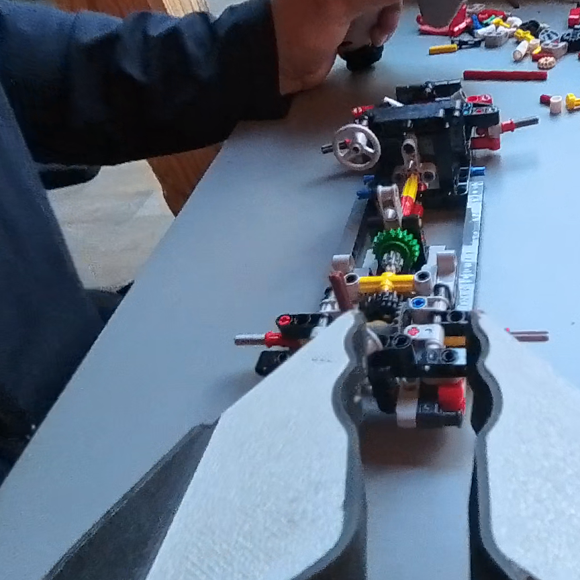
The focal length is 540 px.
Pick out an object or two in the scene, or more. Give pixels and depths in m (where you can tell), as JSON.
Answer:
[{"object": "long brick-built chassis", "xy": [416, 269]}, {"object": "dark sleeve", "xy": [88, 74], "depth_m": 0.450}]

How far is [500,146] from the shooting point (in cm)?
33.7

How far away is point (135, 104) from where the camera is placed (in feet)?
1.487

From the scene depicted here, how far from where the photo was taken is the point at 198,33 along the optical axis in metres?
0.442

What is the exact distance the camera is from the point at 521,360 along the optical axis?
4.09 inches

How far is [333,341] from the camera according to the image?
11.8cm

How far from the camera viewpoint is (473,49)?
45.7 cm

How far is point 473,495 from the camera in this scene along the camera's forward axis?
77 millimetres
